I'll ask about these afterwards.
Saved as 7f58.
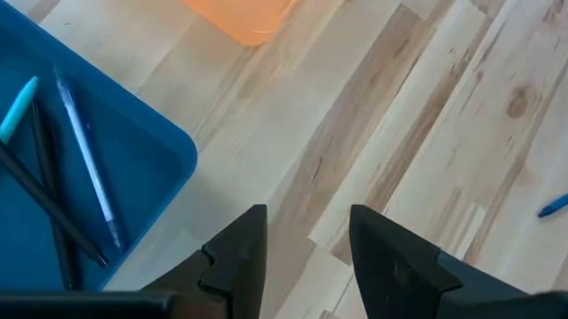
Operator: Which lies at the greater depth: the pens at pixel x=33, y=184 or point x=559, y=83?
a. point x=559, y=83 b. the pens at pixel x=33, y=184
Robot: a
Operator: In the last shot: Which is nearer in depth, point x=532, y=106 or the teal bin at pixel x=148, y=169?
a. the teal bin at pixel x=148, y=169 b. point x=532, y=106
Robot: a
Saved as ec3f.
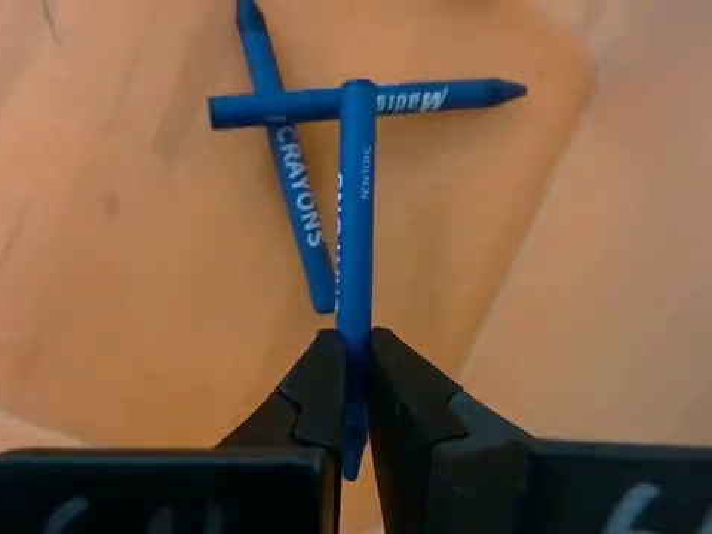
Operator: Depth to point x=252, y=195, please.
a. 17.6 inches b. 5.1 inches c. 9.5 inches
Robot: b
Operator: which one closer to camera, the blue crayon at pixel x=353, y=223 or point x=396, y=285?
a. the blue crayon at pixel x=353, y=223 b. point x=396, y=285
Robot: a
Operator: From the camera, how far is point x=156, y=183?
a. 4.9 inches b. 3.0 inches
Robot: a
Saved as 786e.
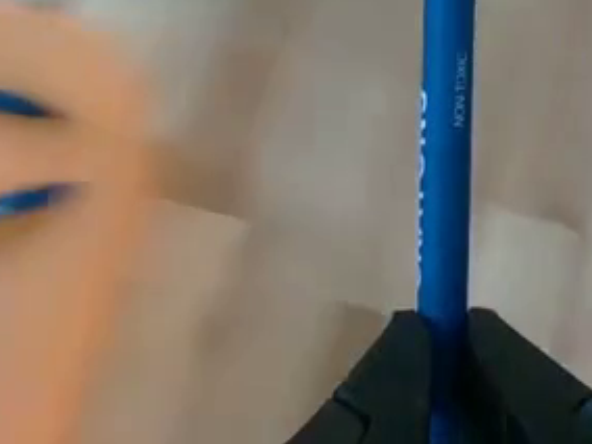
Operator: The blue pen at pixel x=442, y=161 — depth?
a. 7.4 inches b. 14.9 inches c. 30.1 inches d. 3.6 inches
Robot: d
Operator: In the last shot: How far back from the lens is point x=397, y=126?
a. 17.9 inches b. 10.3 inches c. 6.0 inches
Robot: b
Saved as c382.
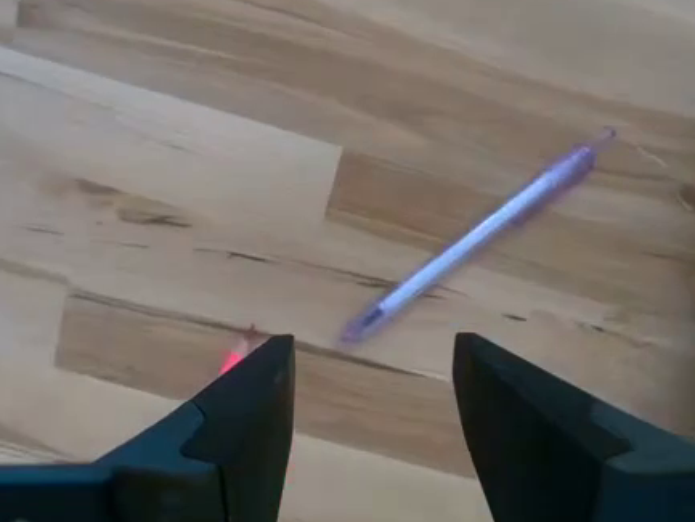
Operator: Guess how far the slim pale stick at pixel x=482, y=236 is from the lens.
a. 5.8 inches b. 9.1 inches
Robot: b
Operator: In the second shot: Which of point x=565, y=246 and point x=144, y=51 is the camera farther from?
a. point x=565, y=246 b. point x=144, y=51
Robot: a
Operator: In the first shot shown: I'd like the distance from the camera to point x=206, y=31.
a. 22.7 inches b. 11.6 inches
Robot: b
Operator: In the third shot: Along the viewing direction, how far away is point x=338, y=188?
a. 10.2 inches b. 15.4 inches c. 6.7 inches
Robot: a
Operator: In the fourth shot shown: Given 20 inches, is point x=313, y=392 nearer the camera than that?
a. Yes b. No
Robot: a
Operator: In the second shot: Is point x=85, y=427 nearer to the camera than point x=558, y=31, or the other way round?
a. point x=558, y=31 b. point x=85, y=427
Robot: b
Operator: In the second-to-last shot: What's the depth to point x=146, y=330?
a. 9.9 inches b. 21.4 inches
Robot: a
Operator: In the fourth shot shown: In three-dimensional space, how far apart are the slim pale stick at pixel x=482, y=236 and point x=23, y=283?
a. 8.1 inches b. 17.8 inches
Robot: a
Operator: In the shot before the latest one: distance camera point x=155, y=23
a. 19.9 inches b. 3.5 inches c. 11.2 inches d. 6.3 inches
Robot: c
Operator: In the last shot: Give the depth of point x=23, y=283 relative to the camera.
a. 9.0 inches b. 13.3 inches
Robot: a
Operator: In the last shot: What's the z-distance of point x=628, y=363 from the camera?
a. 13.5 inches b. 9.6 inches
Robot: b
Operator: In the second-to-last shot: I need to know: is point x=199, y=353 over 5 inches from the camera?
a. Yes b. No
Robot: a
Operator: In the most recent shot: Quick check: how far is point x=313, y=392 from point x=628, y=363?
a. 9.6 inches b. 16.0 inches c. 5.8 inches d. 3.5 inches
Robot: c
